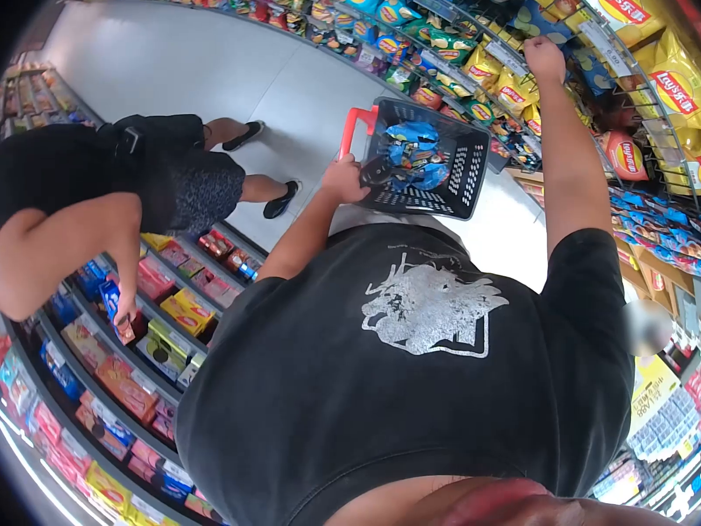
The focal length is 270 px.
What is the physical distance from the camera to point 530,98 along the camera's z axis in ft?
1.553

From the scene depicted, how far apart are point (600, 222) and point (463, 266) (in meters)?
0.237

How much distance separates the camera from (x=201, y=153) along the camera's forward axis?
69.8 cm

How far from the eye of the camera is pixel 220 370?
0.211 m

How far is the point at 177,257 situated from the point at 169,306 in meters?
0.376

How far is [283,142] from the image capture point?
1370mm

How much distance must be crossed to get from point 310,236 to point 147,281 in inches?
36.43

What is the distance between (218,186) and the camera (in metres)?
0.800

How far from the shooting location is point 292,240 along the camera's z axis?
0.460 m

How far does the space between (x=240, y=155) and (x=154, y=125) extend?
96.5 centimetres

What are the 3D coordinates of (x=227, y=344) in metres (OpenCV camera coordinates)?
(-0.121, 0.079, 0.237)

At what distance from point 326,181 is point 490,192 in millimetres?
1442

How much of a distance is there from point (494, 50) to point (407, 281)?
53.1cm

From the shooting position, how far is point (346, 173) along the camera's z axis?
2.031 ft

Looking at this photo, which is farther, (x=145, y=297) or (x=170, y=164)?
(x=145, y=297)

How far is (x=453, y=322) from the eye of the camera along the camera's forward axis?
24.1 cm

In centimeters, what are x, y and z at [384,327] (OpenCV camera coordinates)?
(3.1, 5.9, 24.0)

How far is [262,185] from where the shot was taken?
1.191 m

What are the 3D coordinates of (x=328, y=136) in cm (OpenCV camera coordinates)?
(-12.3, -65.7, 129.9)
